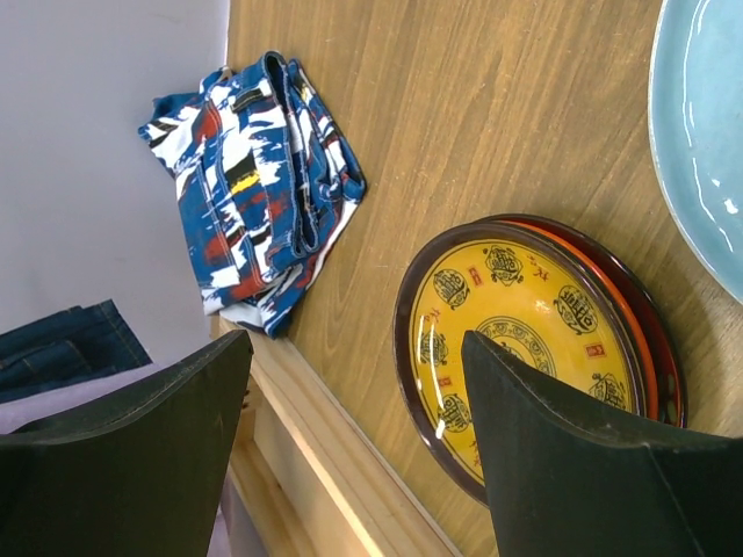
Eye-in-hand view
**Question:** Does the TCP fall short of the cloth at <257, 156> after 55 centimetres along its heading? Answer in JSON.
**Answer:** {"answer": false}

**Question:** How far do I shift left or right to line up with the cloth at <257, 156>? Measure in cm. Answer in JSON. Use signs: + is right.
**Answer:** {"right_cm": -9.9}

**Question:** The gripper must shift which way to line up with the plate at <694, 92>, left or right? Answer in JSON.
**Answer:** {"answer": "right"}

